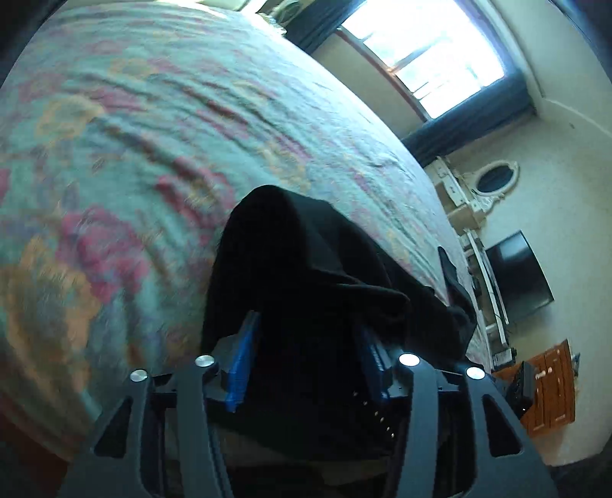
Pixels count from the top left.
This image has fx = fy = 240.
Question: Are the camera and the spot at (455, 251) separated by more than 60 centimeters? True or false?
Answer: true

Question: Distance from camera: which is greater, the spot at (363, 194) or the spot at (470, 89)?
Answer: the spot at (470, 89)

Question: How far away does the spot at (425, 124) sit from the point where this was shot, in cm?
Answer: around 256.0 centimeters

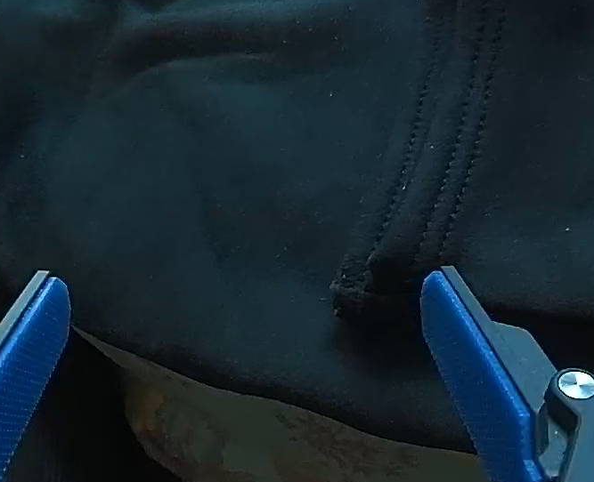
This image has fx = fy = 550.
Question: Are the camera and the spot at (589, 142) separated by more than 6 centimeters? True or false?
Answer: true

Question: Distance from camera: which is greater, the spot at (426, 228) or the spot at (211, 220)?
Answer: the spot at (211, 220)

Question: How far away does the spot at (254, 359) sit from the point where this was shot, in cm?
Answer: around 16.4 centimeters

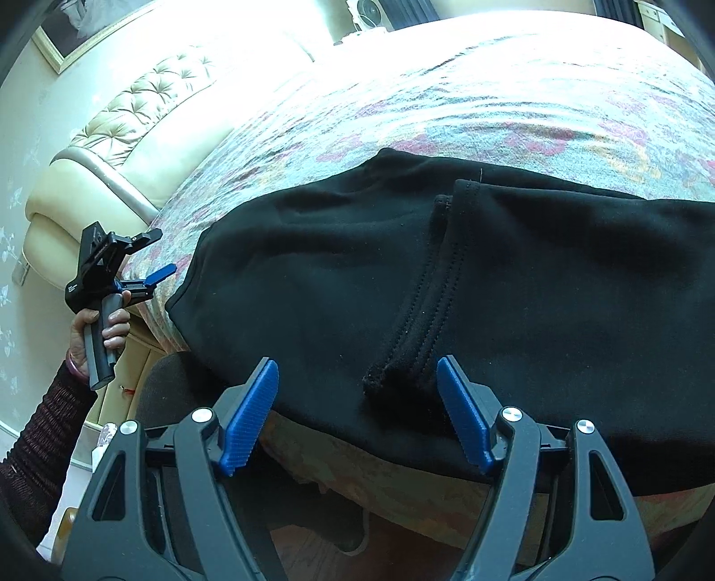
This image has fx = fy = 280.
Question: Are the camera and the spot at (191, 142) separated by more than 55 centimeters? True or false?
Answer: true

Question: Distance from camera: which is greater, the spot at (139, 331) or the spot at (491, 88)?
Answer: the spot at (139, 331)

Question: How far away does the spot at (259, 186) sit from the point where this was shot, in cm?
Answer: around 41.0 centimeters

